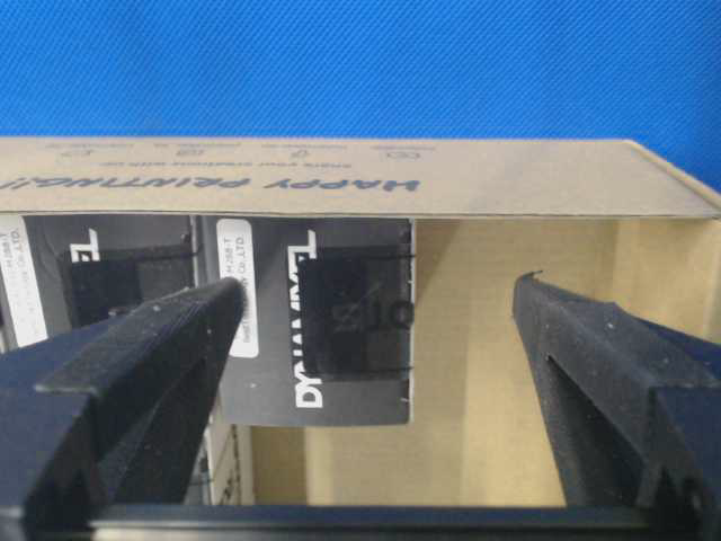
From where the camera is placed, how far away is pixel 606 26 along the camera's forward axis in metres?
0.197

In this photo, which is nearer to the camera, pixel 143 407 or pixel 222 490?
pixel 143 407

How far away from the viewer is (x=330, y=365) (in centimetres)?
17.8

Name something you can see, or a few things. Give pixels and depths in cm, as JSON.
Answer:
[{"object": "cardboard box", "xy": [339, 192], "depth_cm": 16.2}]

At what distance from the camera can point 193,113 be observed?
0.681 feet

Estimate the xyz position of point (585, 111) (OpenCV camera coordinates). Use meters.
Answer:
(0.064, -0.048, 0.205)

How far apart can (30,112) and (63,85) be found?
0.043 ft

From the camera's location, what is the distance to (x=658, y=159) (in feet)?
0.608

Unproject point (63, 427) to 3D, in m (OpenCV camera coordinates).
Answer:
(-0.032, 0.016, 0.080)

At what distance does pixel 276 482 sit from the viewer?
255 millimetres

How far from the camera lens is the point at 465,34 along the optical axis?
0.198m

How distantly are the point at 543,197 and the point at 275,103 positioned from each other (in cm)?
8.5

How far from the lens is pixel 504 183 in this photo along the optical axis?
0.170 meters

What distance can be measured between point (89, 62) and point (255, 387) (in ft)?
0.335

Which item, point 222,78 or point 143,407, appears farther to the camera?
point 222,78

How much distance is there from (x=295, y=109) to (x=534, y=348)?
0.327 ft

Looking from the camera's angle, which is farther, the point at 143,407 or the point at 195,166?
the point at 195,166

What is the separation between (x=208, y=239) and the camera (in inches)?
6.63
